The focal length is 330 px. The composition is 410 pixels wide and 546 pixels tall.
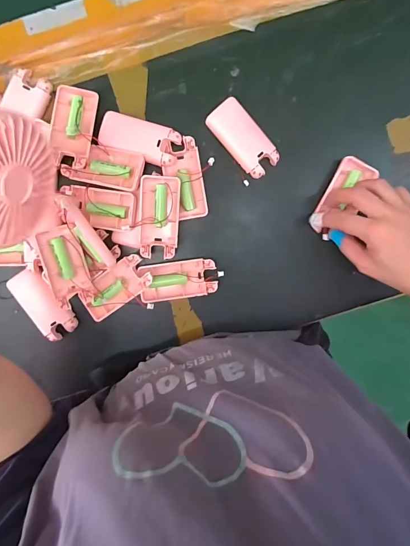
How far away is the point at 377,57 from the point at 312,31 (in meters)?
0.084

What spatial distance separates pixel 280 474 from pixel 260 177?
301 mm

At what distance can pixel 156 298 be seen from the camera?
16.26 inches

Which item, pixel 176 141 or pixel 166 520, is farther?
pixel 176 141

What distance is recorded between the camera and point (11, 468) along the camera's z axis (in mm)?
279

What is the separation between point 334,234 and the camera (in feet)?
1.272

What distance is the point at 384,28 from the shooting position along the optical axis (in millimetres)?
379

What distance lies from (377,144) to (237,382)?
0.328 metres

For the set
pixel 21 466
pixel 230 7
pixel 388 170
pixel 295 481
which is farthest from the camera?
pixel 388 170

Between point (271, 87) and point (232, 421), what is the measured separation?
14.23 inches

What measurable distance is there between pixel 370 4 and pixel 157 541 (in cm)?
54.6

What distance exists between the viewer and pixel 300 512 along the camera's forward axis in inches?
7.98

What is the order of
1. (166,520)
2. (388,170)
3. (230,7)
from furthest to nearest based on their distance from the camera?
(388,170), (230,7), (166,520)

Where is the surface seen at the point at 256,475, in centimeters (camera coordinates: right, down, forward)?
(3.3, 13.2, 22.7)

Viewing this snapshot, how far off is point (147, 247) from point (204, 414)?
19.5 centimetres

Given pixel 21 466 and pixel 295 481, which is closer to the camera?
pixel 295 481

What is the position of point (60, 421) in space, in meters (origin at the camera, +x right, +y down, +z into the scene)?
(-0.140, 0.142, 0.328)

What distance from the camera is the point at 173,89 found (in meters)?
0.385

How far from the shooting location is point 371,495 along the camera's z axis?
0.699 ft

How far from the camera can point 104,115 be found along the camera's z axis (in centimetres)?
37.7

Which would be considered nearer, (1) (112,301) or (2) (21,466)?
(2) (21,466)

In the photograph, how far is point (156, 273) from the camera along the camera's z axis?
1.346ft

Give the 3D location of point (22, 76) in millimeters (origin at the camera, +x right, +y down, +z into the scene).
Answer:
(-206, -222, 359)
